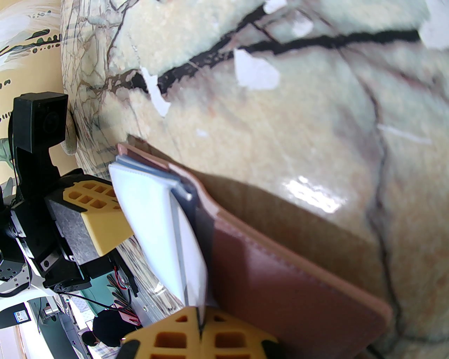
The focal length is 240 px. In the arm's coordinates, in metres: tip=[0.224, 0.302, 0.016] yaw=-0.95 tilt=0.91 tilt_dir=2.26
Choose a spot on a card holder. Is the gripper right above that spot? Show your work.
Card holder: pixel (280, 273)
Where the gripper would land: (210, 296)
Gap right in the picture ≈ 0.024 m
Gap up in the picture ≈ 0.036 m
Picture right, in the arm's axes = (cos(yaw), sin(yaw)) = (cos(-0.95), sin(-0.95)) = (0.582, -0.813)
Picture up, in the arm's axes = (-sin(yaw), cos(yaw)) = (0.813, 0.582)
Move = gap right × picture right + gap up × picture up = 0.024 × (0.582, -0.813) + 0.036 × (0.813, 0.582) = (0.043, 0.001) m
New position = tip + move = (0.224, 0.302) + (0.043, 0.001) = (0.267, 0.303) m
Distance to move = √(0.043² + 0.001²) = 0.043 m
Lined up (within 0.02 m)? 0.043 ≥ 0.02, so no
